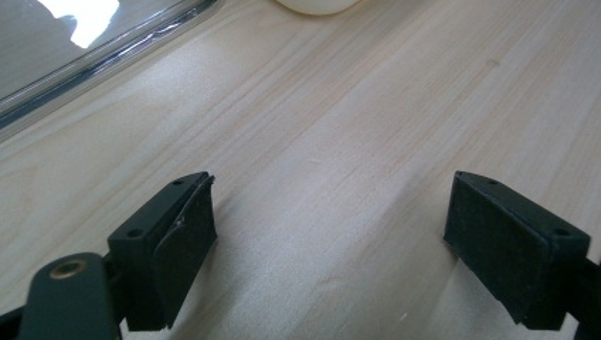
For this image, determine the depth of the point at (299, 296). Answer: 0.095 meters.
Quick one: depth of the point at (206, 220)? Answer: 0.086 meters.
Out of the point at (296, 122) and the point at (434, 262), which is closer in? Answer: The point at (434, 262).
